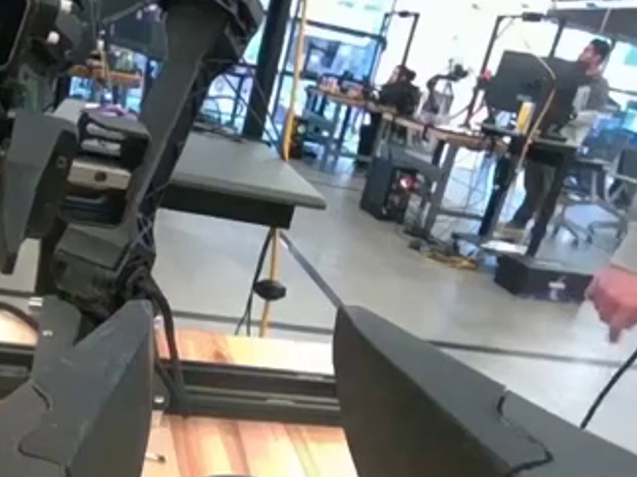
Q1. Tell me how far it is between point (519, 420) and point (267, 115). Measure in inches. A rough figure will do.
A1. Close to 54 in.

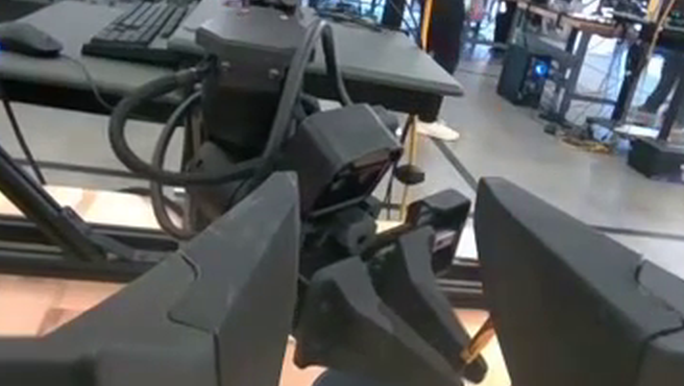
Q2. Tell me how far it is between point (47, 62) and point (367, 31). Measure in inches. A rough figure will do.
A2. Close to 25 in.

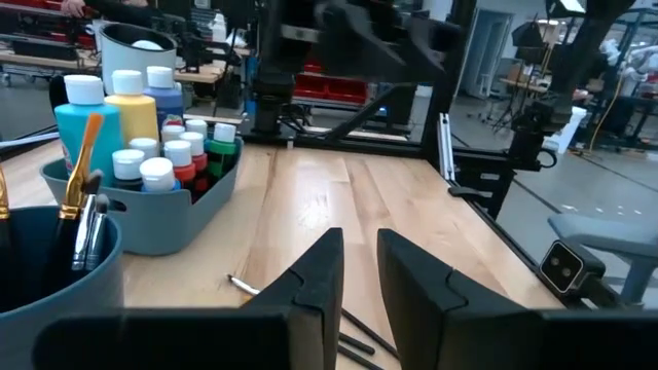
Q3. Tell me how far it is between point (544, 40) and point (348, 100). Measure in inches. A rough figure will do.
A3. Close to 97 in.

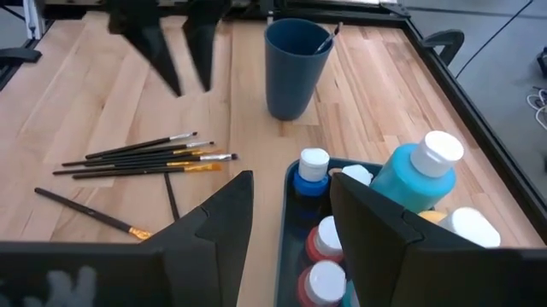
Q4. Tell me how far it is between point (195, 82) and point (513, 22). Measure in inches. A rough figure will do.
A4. Close to 141 in.

